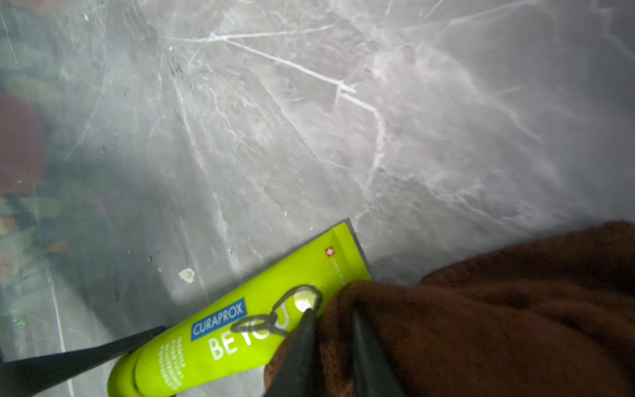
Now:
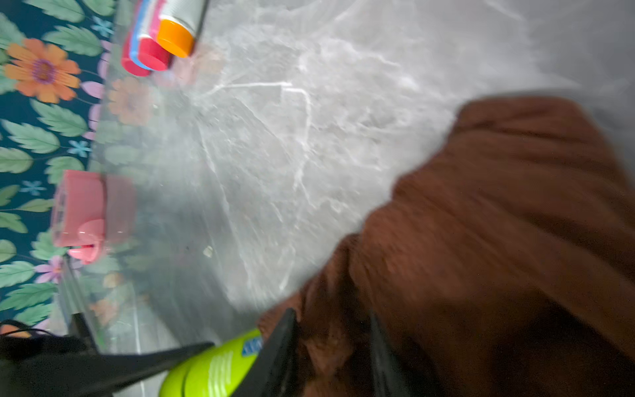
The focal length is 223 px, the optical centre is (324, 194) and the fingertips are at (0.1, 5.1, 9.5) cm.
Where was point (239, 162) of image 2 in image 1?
[249, 172]
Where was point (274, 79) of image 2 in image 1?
[324, 70]
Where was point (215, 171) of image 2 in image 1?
[205, 169]
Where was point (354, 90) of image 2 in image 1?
[460, 146]
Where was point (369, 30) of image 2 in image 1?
[503, 68]
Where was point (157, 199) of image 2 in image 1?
[95, 170]
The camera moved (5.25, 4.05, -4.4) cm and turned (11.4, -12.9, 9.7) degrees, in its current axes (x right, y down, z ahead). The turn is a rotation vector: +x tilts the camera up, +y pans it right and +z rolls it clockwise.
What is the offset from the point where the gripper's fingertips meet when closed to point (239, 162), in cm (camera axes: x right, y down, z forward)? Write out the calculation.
Match in image 1: (249, 172)
Lens distortion: small
With the camera's turn undone = (249, 172) rotated by (-11.4, 12.9, -9.7) degrees = (303, 225)
Shift in x = 303 − 239 = 64 px
Pixels from centre = 303 − 324 = -21 px
Depth = (focal length × move right − pixels from centre × move ahead) ÷ shift = (223 × 5.25 − (-21) × (-4.4)) ÷ 64 = (1170.75 − 92.4) ÷ 64 = 1078.35 ÷ 64 = 16.8 cm
Right of the camera ≈ -6.5 cm
Down from the camera ≈ -2.2 cm
Offset = (right, down, depth) − fingertips = (-6.5, -2.2, 16.8) − (0.1, 5.1, 9.5) = (-6.6, -7.3, 7.3) cm
Would the fingertips close on that exact spot? no
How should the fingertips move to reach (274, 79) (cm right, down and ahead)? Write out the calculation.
Match in image 1: (324, 70)
Lens distortion: small
With the camera's turn undone = (324, 70) rotated by (-11.4, 12.9, -9.7) degrees = (357, 119)
Shift in x = 357 − 274 = 83 px
Pixels from centre = 357 − 324 = 33 px
Depth = (focal length × move right − pixels from centre × move ahead) ÷ shift = (223 × 5.25 − 33 × (-4.4)) ÷ 83 = (1170.75 − (-145.2)) ÷ 83 = 1315.95 ÷ 83 = 15.9 cm
Right of the camera ≈ -3.6 cm
Down from the camera ≈ -7.7 cm
Offset = (right, down, depth) − fingertips = (-3.6, -7.7, 15.9) − (0.1, 5.1, 9.5) = (-3.7, -12.8, 6.4) cm
Would the fingertips close on that exact spot? no
